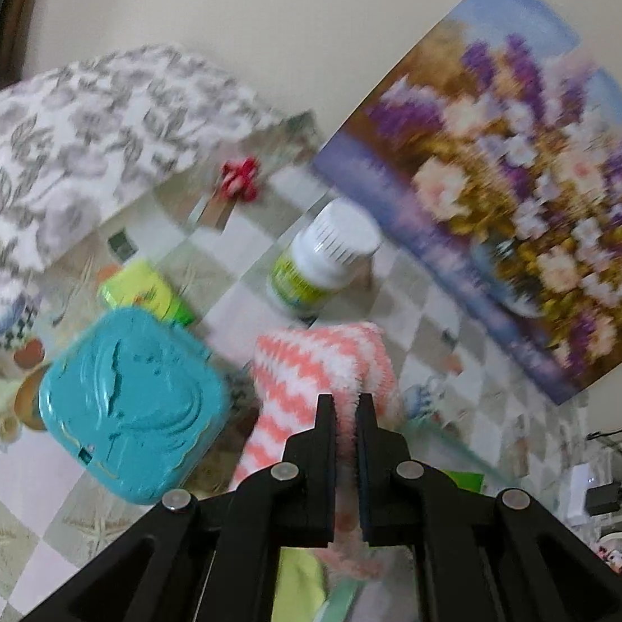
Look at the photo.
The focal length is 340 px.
1. On the horizontal interval spanning the centers of the flower painting at (498, 152) and the white bottle at (320, 263), which end, right or left, is the flower painting at (498, 152) at?
Right
2. Should a rope on the flower painting at (498, 152) be pulled rightwards to centre it in the frame?
No
